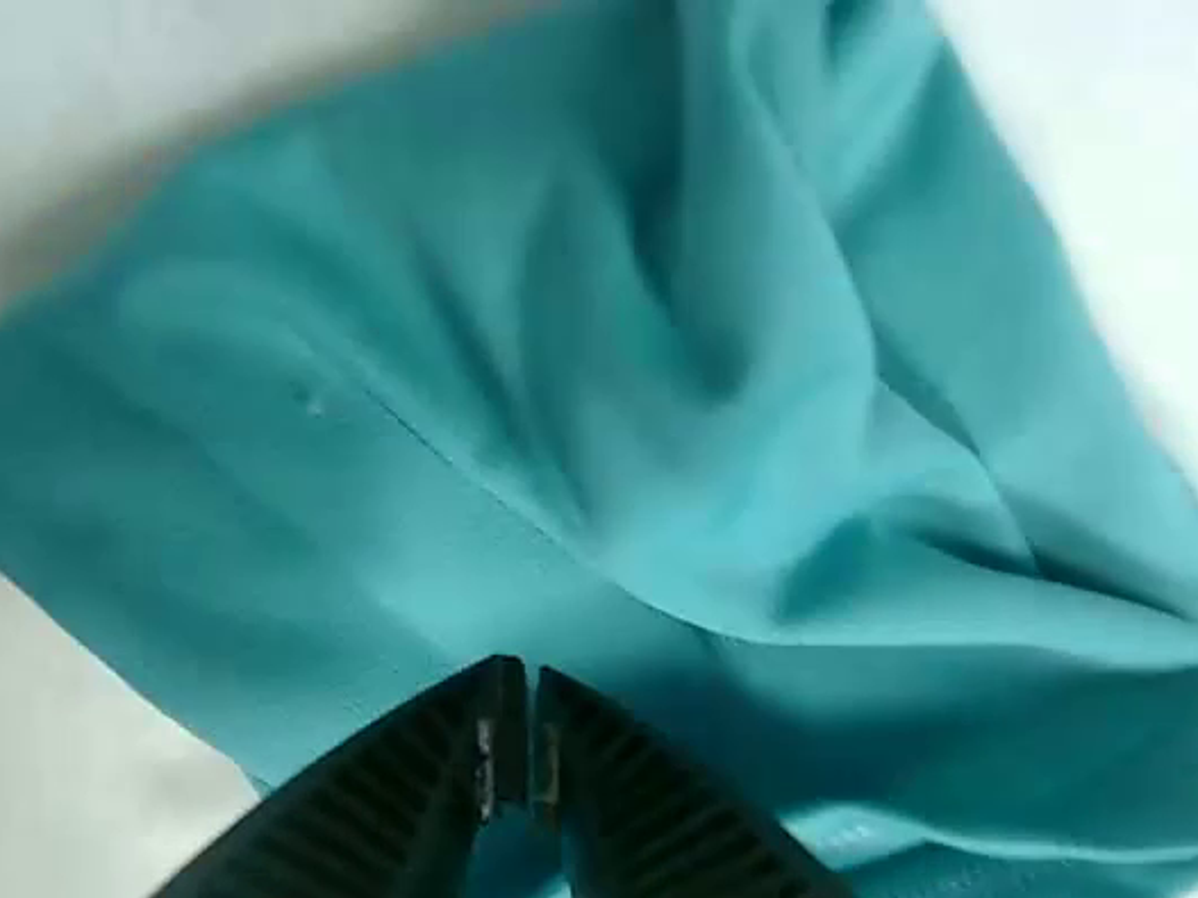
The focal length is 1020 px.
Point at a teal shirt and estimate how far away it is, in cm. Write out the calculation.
Location: (585, 387)
Edges: (242, 770), (1085, 307)
Size in the image = √((1085 - 242)² + (770 - 307)²) = 962 px
Physical size ≈ 14.7 cm
Distance = focal length × physical size / size in the image = 1020 × 14.7 / 962 = 15.6 cm
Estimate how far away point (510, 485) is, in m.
0.153
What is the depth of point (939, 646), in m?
0.166
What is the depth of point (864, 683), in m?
0.169
